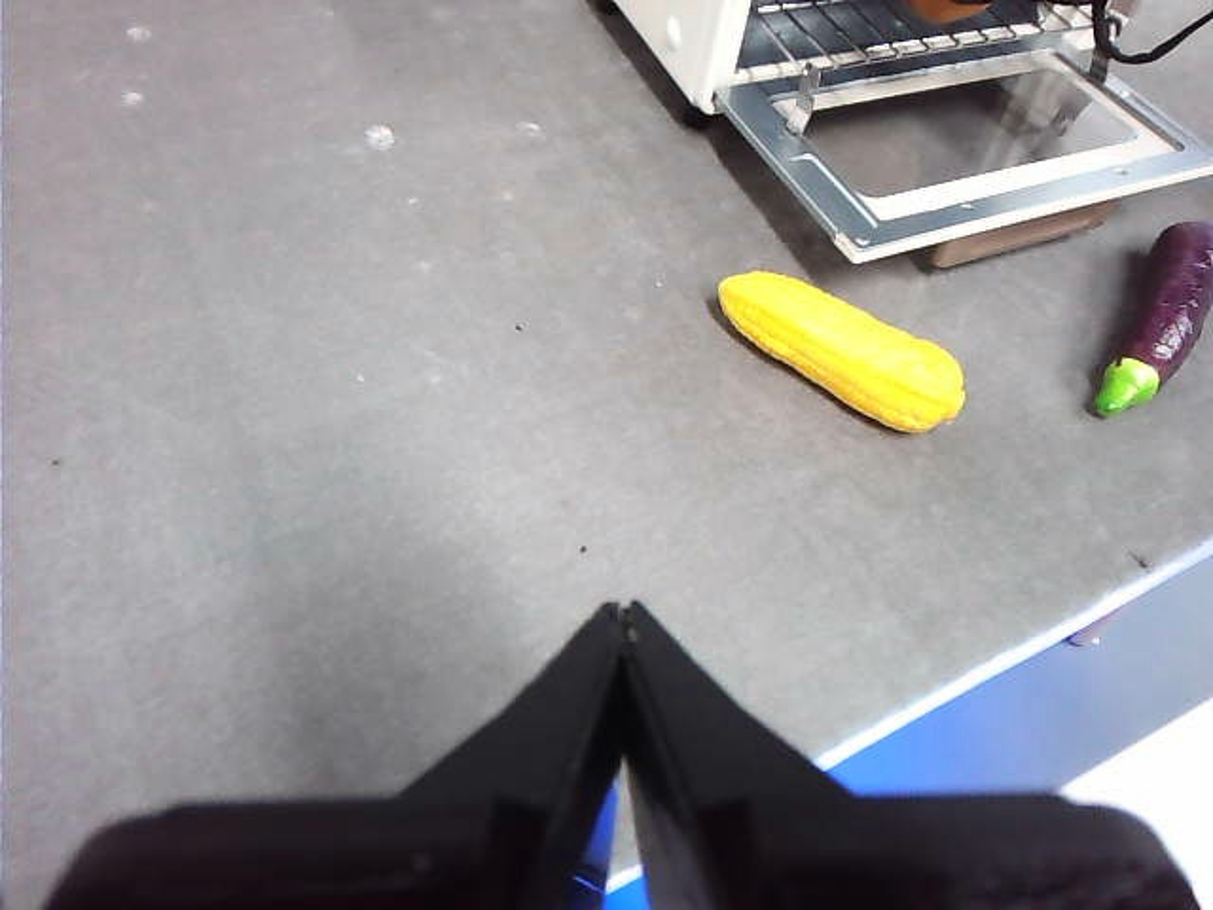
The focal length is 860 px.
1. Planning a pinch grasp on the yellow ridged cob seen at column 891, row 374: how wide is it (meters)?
Looks like 0.043 meters.
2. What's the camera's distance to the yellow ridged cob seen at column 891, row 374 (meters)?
I'd say 0.414 meters.
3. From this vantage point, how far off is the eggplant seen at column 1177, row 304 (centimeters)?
Depth: 47.7 centimeters.
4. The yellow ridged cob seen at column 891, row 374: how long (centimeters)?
13.5 centimeters end to end.
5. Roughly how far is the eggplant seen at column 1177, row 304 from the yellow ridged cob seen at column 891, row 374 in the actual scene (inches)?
Estimated: 7.6 inches.
